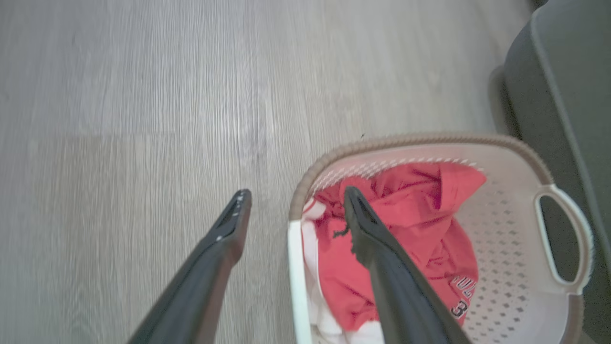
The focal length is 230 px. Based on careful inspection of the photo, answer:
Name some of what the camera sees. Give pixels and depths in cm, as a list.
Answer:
- handle (295, 277): 16.1 cm

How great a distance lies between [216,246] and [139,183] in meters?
0.278

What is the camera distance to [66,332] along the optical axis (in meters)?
0.240

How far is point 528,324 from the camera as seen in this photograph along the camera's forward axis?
0.766ft

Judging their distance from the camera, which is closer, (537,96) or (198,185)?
(198,185)

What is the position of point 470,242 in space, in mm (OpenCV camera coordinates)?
(237, 112, 322)

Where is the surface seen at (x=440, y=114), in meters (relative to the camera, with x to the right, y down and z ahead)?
(0.258, -0.092, 0.434)

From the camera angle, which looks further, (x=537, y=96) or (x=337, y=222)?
(x=537, y=96)

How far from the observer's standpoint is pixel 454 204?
26.8 cm

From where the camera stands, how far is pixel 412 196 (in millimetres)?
284

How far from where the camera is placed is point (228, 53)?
359 millimetres

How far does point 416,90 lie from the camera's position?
16.95 inches

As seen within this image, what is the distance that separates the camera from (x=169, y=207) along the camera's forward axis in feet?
0.959

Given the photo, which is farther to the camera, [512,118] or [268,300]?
[512,118]

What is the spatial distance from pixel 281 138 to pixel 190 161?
129 mm

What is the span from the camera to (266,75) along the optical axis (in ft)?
1.196

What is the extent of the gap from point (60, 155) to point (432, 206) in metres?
0.463

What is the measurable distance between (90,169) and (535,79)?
0.666 meters
